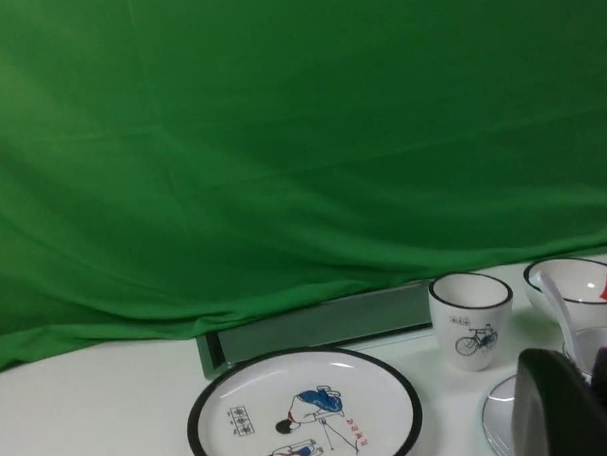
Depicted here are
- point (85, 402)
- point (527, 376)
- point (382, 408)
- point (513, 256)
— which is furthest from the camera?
point (513, 256)

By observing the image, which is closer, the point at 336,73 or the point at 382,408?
the point at 382,408

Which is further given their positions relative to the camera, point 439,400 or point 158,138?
point 158,138

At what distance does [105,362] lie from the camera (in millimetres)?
630

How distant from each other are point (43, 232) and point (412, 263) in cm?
41.8

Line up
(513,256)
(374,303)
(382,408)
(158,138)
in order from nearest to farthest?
1. (382,408)
2. (158,138)
3. (374,303)
4. (513,256)

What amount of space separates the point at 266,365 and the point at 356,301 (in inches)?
7.11

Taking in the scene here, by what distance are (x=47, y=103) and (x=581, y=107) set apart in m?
0.622

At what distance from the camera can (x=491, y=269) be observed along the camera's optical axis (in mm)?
780

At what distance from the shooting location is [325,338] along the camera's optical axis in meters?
0.641

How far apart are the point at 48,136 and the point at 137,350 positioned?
0.232 metres

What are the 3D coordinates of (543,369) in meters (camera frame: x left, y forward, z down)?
(-0.041, 0.101, 0.024)

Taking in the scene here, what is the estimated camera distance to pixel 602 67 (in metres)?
0.750

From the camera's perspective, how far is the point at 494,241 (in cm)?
78.6

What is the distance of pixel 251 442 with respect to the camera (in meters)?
0.487

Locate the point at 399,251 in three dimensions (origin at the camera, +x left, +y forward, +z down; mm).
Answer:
(-120, 747, 30)

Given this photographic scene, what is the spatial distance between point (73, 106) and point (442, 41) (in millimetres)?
398

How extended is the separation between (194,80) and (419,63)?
0.825ft

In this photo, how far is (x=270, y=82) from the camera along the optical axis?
64.6 centimetres

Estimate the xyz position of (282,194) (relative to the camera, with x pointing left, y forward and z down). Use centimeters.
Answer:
(2.4, 68.3, -3.7)

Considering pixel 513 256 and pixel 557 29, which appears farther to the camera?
pixel 513 256

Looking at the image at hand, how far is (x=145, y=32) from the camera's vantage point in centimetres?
60.2

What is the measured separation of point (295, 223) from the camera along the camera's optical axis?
0.696 m
